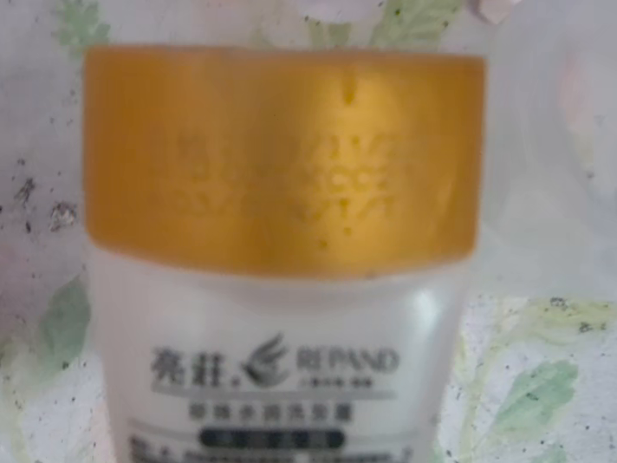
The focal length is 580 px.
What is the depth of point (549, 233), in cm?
25.4
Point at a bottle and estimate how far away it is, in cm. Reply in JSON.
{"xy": [280, 172], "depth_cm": 5.4}
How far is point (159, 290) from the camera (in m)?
0.060
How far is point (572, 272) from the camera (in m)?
0.254
